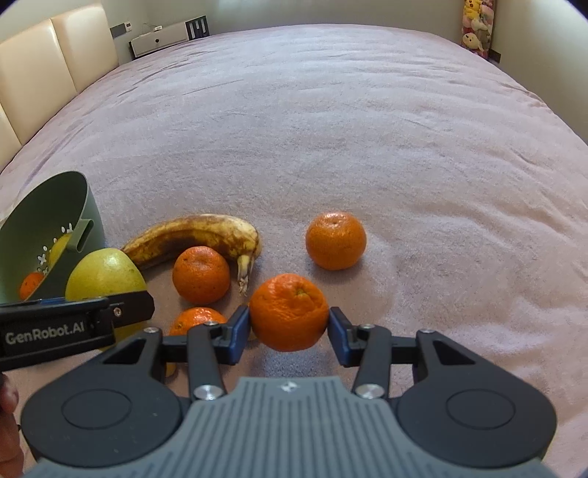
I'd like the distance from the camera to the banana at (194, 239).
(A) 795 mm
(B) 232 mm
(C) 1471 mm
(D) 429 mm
(B) 232 mm
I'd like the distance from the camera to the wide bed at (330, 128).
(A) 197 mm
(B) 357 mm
(B) 357 mm
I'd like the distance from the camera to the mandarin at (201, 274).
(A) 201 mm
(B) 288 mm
(A) 201 mm
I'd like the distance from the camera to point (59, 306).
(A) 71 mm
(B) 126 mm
(A) 71 mm
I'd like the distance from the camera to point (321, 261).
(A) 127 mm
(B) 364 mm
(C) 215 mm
(C) 215 mm
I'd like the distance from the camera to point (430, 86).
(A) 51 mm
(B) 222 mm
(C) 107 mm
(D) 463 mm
(D) 463 mm
